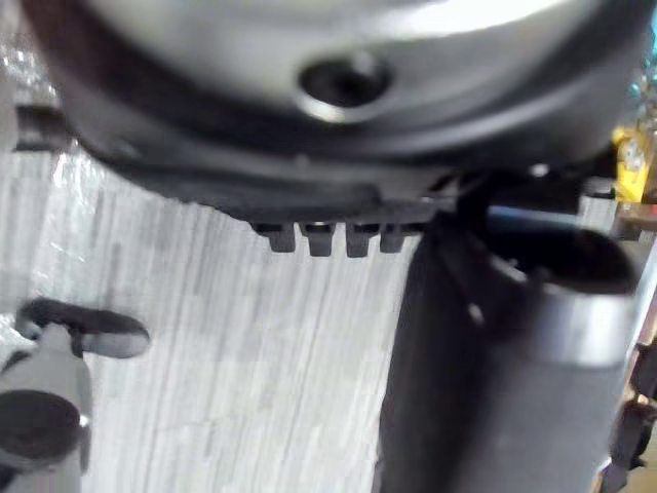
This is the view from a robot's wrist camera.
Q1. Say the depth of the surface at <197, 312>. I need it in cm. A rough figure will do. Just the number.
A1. 66

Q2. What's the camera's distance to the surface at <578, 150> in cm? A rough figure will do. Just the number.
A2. 5

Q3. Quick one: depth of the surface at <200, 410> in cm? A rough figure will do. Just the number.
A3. 71

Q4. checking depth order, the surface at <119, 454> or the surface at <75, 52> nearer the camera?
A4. surface at <75, 52>

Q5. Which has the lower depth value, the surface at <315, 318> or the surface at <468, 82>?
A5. surface at <468, 82>

